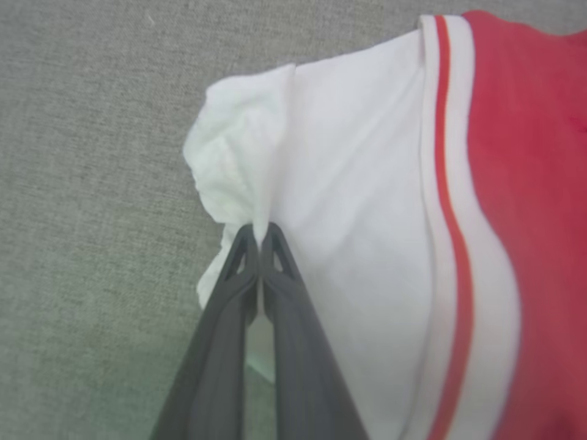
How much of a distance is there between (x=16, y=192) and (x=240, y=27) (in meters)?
0.108

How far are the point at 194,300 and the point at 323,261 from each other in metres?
0.047

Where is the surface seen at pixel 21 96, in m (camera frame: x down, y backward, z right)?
(-0.050, -0.109, -0.109)

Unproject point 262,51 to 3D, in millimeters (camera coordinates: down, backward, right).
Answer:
(-67, -114, -12)

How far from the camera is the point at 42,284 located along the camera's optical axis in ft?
0.332

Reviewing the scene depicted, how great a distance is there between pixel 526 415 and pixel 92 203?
16.7 cm

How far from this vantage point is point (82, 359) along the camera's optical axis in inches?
3.94

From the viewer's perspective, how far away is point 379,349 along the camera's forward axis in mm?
106

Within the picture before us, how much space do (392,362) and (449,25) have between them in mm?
128

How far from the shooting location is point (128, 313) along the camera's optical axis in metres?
0.102

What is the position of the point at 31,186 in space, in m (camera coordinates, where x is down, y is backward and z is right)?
(-0.013, -0.105, -0.099)

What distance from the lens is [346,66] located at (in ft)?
0.371

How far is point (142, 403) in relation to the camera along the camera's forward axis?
0.329 ft

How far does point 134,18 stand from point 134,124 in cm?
4.8

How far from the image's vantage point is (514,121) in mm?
112

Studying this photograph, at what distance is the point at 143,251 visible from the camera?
0.340 ft

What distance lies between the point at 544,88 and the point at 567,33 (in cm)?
3.5

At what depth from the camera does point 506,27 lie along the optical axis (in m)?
0.118
